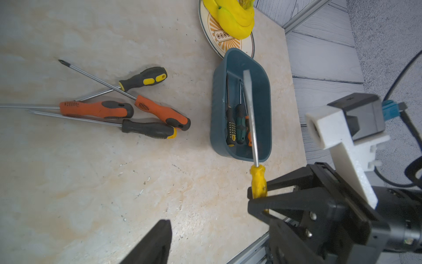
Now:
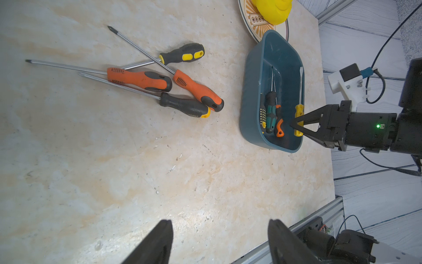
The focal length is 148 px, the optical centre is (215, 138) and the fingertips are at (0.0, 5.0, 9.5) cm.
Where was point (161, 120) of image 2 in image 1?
[125, 146]
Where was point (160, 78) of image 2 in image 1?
[119, 107]
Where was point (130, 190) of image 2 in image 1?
[94, 222]
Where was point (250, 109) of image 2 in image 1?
[217, 125]
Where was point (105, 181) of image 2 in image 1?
[65, 217]
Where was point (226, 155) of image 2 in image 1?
[198, 171]
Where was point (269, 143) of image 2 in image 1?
[238, 157]
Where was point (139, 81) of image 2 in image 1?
[96, 112]
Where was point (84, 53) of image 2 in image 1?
[33, 89]
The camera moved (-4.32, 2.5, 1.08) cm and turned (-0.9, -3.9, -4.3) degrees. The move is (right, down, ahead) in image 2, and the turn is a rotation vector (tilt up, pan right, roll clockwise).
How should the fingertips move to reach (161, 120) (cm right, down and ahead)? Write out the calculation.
In image 1: (125, 146)
Lens distortion: small
With the camera's turn undone = (125, 146) rotated by (0.9, 3.9, 4.3) degrees = (138, 137)
Shift in x = 138 − 161 = -23 px
Pixels from centre = 138 − 215 = -77 px
Depth = (focal length × move right − pixels from centre × move ahead) ÷ shift = (148 × (-4.32) − (-77) × 1.08) ÷ (-23) = (-639.36 − (-83.16)) ÷ (-23) = -556.2 ÷ (-23) = 24.2 cm
Right of the camera = (x − centre x) × depth ÷ focal length = (161 − 215) × 24.2 ÷ 148 = -8.8 cm
Down from the camera = (y − centre y) × depth ÷ focal length = (120 − 138) × 24.2 ÷ 148 = -2.9 cm
From the fingertips = (right, down, depth) − fingertips = (-8.8, -2.9, 24.2) − (0.0, 5.0, 9.5) = (-8.8, -7.9, 14.7) cm
Between the fingers? no
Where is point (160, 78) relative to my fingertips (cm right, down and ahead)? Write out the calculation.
In image 1: (119, 107)
Lens distortion: small
With the camera's turn undone = (119, 107) rotated by (0.9, 3.9, 4.3) degrees = (135, 99)
Shift in x = 135 − 160 = -25 px
Pixels from centre = 135 − 215 = -80 px
Depth = (focal length × move right − pixels from centre × move ahead) ÷ shift = (148 × (-4.32) − (-80) × 1.08) ÷ (-25) = (-639.36 − (-86.4)) ÷ (-25) = -552.96 ÷ (-25) = 22.1 cm
Right of the camera ≈ -8.2 cm
Down from the camera ≈ -8.4 cm
From the fingertips = (right, down, depth) − fingertips = (-8.2, -8.4, 22.1) − (0.0, 5.0, 9.5) = (-8.2, -13.4, 12.6) cm
Between the fingers? no
